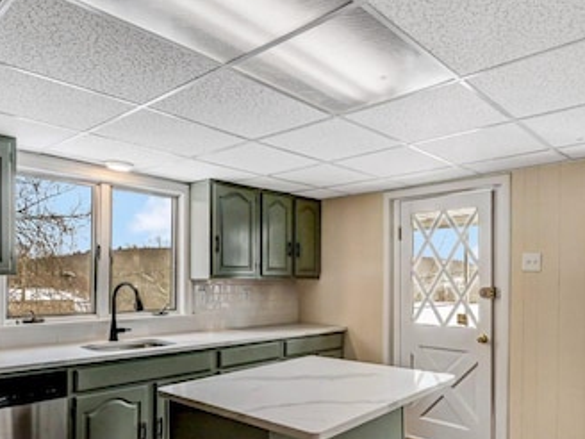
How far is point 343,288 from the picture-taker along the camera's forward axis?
4.57 metres

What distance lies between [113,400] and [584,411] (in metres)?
3.02

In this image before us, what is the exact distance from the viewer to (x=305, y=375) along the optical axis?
2173 mm

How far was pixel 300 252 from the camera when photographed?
15.2 ft

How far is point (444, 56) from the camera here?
1.84 metres

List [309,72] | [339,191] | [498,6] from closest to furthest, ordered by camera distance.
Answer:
1. [498,6]
2. [309,72]
3. [339,191]

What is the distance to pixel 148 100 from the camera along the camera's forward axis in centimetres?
239

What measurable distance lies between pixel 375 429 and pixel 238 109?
1.62 m

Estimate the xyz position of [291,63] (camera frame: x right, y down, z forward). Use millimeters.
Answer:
(13, -594, 1987)

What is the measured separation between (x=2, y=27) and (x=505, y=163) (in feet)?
9.34

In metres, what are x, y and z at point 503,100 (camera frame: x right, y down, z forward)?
(0.99, -0.54, 2.21)

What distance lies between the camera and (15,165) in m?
3.07

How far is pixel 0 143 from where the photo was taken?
3.03 meters

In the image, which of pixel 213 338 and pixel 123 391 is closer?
pixel 123 391

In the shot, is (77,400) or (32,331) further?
(32,331)

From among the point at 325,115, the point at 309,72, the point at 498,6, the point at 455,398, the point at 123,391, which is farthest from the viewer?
the point at 455,398

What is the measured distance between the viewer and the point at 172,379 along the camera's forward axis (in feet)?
10.4

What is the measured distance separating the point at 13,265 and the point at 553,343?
349 centimetres

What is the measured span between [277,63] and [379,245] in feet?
8.49

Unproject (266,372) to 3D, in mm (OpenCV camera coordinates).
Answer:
(-114, 738, 2264)

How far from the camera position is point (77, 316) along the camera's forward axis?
3568mm

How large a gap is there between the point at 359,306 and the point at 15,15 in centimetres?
340

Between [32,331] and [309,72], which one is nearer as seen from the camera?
[309,72]
